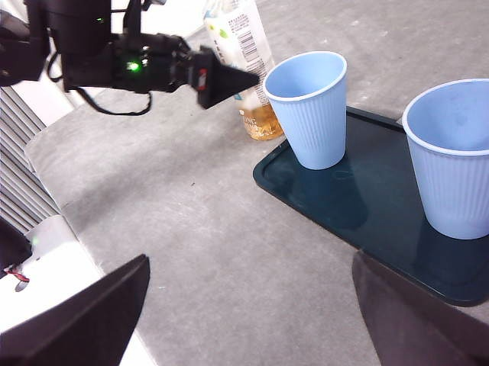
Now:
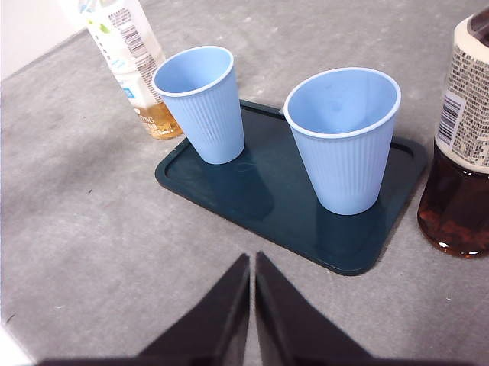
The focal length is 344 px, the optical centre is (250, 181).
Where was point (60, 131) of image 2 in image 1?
[170, 126]
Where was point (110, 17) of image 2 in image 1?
[230, 22]
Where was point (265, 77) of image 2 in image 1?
[371, 83]
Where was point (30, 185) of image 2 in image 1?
[142, 173]
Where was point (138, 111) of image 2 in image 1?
[242, 112]
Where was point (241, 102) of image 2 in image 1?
[347, 109]
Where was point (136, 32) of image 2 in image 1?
[251, 37]
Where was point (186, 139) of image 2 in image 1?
[285, 142]
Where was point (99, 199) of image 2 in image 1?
[201, 192]
